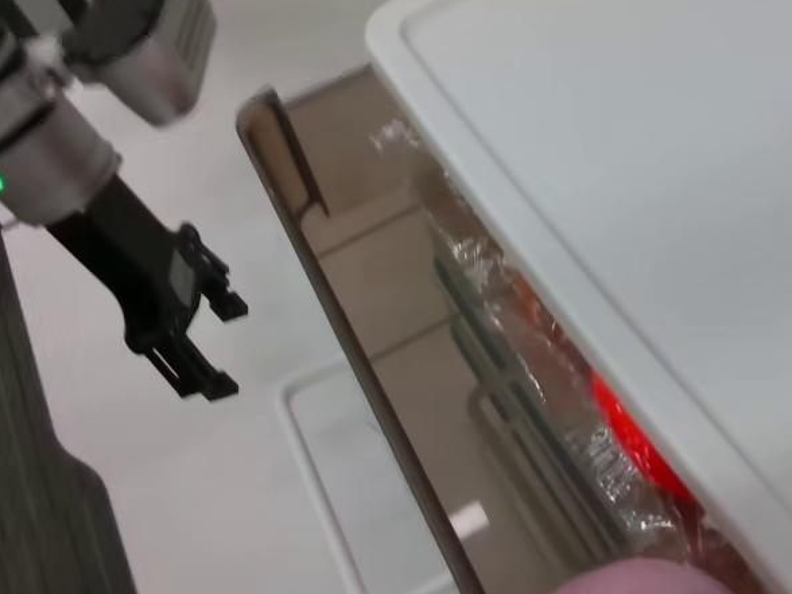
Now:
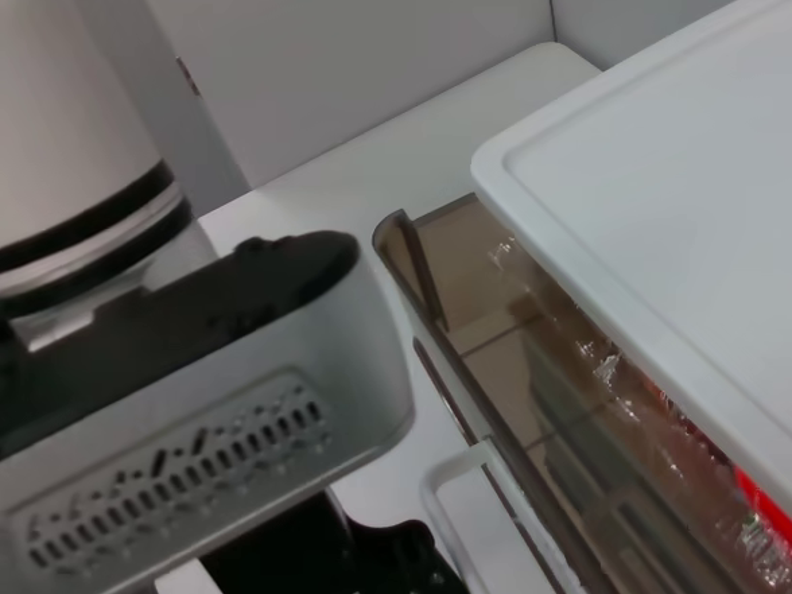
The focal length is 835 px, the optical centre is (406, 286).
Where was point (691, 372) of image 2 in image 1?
[556, 288]
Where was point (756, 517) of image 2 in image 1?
[605, 431]
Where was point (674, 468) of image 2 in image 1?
[531, 377]
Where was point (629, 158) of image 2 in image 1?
[534, 38]
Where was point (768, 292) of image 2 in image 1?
[649, 206]
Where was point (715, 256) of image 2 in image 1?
[604, 161]
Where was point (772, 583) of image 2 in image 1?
[613, 499]
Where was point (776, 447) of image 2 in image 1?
[624, 375]
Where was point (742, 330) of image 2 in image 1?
[615, 246]
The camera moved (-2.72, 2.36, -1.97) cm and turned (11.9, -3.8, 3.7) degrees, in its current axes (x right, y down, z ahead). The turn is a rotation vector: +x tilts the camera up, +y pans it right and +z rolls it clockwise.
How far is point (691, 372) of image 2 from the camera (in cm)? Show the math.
In image 1: (556, 288)
Lens distortion: small
Without the rotation = (556, 288) rotated by (-11.9, 3.8, -3.7) degrees = (624, 453)
Disparity in y = 453 - 372 = 81 px
Pixels from centre = 453 - 286 = 167 px
Depth = (focal length · move down - pixels from centre · move ahead) / disparity = (835 · 2.36 - 167 · (-1.97)) / 81 = (1970.6 - (-328.99)) / 81 = 2299.59 / 81 = 28.4 cm
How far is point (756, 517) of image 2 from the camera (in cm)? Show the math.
In image 1: (605, 431)
Lens distortion: small
Without the rotation = (605, 431) rotated by (-11.9, 3.8, -3.7) degrees = (694, 607)
Disparity in y = 607 - 517 = 90 px
Pixels from centre = 607 - 286 = 321 px
Depth = (focal length · move down - pixels from centre · move ahead) / disparity = (835 · 2.36 - 321 · (-1.97)) / 90 = (1970.6 - (-632.37)) / 90 = 2602.97 / 90 = 28.9 cm
